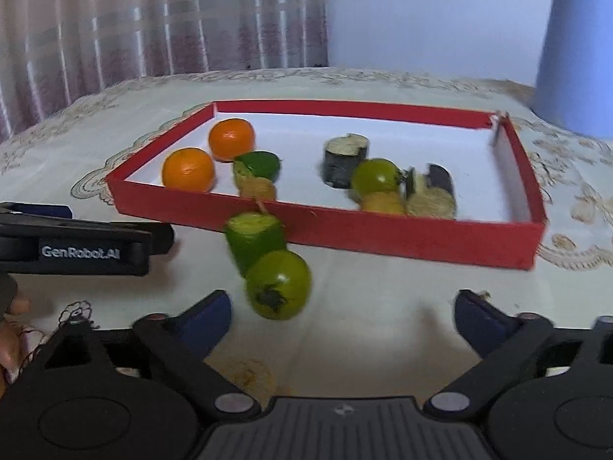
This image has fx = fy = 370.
<question>If a sideways scanning beam hits the blue kettle after the round green tomato located at (278, 279), is it travelling toward the right or left?</question>
<answer>right</answer>
<question>Is the blue kettle closer to the image's left edge than to its right edge?</question>
<answer>no</answer>
<question>Assuming identical actual sizes, which would cover fewer pixels: the blue kettle or the round green tomato located at (278, 279)?</question>
<answer>the blue kettle</answer>
<question>Suppose someone insists the round green tomato located at (278, 279) is not closer to the camera than the blue kettle. Are they wrong or right?</question>
<answer>wrong</answer>
